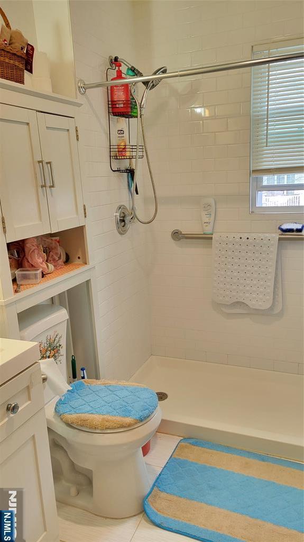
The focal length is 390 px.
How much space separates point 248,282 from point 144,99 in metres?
1.32

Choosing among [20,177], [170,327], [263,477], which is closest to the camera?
[20,177]

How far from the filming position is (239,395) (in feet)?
8.49

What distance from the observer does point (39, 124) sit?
1630 mm

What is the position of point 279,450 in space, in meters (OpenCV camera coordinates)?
(0.67, 0.94, 2.06)

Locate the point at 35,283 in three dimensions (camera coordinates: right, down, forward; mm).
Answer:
(-493, 55, 1659)

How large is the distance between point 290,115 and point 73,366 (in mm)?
1959

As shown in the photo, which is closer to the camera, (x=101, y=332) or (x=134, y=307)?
(x=101, y=332)

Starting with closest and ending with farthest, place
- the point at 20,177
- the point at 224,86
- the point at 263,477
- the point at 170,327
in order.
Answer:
the point at 20,177 → the point at 263,477 → the point at 224,86 → the point at 170,327

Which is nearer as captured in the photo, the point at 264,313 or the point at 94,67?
the point at 94,67

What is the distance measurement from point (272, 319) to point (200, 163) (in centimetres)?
117

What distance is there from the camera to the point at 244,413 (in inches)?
94.5

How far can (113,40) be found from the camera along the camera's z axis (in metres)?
2.35

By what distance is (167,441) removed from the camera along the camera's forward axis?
224cm

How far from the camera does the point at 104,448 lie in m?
1.61

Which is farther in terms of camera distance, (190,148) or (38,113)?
(190,148)

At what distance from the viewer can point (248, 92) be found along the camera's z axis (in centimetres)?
245

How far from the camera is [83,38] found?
202 centimetres

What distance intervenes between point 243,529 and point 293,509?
26 cm

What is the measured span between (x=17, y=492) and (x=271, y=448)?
135 cm

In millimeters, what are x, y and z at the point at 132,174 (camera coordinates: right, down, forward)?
(-129, -634, 2572)

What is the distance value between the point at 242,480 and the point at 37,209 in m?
1.62

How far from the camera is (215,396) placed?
2.60 m
